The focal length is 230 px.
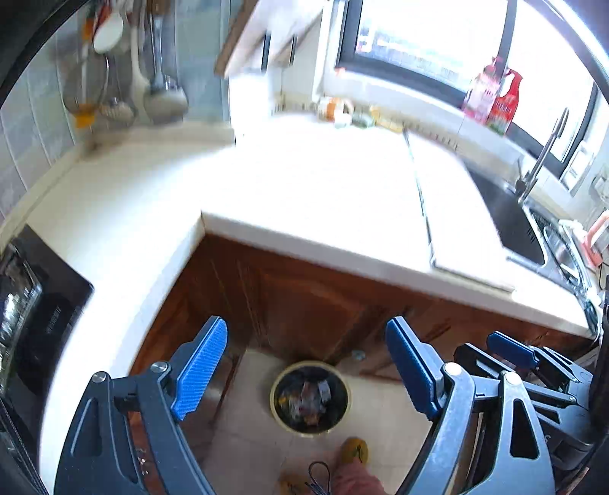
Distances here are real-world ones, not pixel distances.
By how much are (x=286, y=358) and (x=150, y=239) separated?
2.383 feet

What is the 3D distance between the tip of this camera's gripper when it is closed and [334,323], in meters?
0.340

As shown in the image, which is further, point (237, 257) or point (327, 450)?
point (327, 450)

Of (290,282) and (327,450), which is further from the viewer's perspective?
(327,450)

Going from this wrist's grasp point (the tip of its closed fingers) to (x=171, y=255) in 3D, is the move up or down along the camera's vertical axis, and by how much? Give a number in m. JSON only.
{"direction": "up", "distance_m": 0.037}

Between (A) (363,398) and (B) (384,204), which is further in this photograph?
(A) (363,398)

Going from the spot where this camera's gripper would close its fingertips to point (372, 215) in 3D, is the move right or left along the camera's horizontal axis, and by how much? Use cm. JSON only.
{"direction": "right", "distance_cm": 9.3}

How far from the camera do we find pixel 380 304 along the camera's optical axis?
1.134 ft

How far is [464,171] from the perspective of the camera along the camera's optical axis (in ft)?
1.465

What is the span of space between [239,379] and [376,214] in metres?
0.786

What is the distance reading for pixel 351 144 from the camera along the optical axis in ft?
1.444

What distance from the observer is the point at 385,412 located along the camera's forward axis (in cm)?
74.1

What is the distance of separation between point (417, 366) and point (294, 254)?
0.772 ft

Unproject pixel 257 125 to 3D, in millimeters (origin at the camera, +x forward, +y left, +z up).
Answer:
(451, 101, 291)

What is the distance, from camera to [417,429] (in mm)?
691

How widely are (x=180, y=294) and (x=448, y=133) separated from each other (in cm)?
80.8

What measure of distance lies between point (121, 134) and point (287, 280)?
1.845ft

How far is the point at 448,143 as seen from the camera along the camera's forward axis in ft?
1.887

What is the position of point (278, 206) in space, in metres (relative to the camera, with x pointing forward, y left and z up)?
(0.297, 0.032, 0.066)

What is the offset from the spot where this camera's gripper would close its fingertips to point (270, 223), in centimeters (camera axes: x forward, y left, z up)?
(14.7, 3.9, 7.5)

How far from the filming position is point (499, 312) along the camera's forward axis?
0.901 ft

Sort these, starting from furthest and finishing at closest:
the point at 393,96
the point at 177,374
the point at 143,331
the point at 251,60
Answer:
1. the point at 393,96
2. the point at 251,60
3. the point at 143,331
4. the point at 177,374

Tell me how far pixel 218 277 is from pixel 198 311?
0.257 ft

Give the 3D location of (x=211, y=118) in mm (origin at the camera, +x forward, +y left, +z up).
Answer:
(371, 176, 268)

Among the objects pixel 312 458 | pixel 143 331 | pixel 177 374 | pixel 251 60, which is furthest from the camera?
pixel 312 458

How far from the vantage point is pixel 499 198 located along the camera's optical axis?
0.531 m

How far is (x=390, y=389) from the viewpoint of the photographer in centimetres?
80.2
